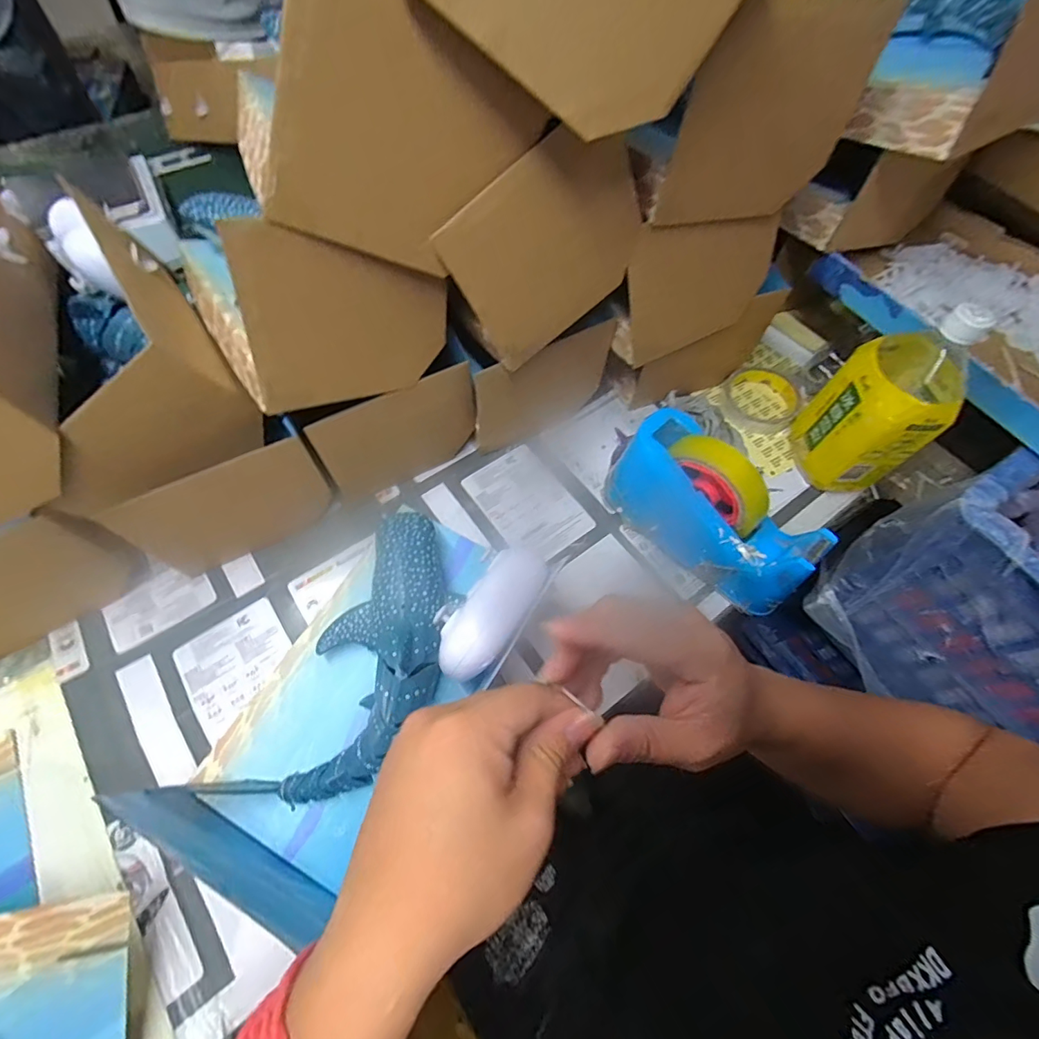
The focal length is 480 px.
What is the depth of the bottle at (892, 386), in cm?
45.9
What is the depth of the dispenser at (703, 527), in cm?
43.9
